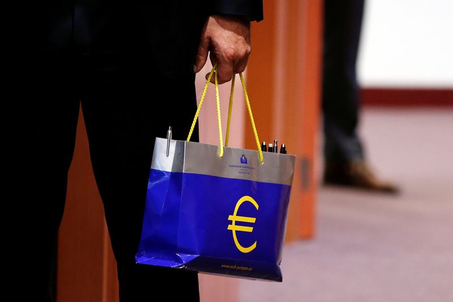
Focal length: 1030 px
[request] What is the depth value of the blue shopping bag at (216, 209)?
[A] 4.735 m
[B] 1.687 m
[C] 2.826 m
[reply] B
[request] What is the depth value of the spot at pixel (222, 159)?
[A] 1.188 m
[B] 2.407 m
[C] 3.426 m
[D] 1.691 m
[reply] D
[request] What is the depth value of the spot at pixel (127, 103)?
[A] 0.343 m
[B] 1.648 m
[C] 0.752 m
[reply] B
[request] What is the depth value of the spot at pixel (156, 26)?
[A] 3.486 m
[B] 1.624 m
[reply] B
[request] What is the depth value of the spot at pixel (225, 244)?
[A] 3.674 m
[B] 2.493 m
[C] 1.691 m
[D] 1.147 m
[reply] C
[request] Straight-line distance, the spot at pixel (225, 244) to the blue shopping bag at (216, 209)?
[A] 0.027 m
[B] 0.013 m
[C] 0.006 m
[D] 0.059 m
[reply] D
